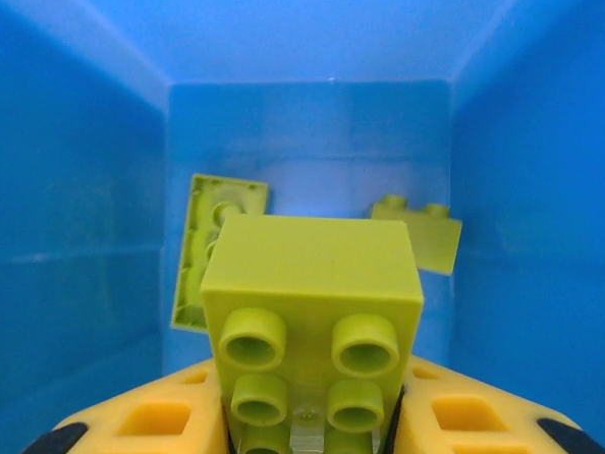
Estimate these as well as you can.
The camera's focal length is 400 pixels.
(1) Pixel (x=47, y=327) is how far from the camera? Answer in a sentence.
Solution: From the look of it, pixel (x=47, y=327) is 10.8 centimeters from the camera.
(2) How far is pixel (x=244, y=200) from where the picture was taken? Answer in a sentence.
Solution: The image puts pixel (x=244, y=200) at a depth of 16.4 centimeters.
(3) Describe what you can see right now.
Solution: A lime-green toy brick with round studs is between my yellow gripper fingers, close to the camera. Beyond it, two more bricks of a similar colour are lying at the bottom of a blue bin.
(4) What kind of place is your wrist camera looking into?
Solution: I'm looking down into a blue container with smooth sides.
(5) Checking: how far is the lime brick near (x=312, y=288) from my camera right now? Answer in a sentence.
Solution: Along the camera's viewing axis, the lime brick near (x=312, y=288) is 5.6 centimeters out.
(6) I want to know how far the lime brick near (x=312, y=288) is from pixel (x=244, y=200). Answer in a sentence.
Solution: In the real scene, the lime brick near (x=312, y=288) and pixel (x=244, y=200) are separated by 11.3 centimeters, point to point.
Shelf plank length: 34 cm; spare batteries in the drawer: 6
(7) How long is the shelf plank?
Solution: The shelf plank is 34 cm long.
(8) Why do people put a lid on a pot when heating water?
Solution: A lid keeps the heat and steam in, so the water boils sooner.
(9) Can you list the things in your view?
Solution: I can see three lime-green toy bricks, a blue bin and my yellow gripper fingers.
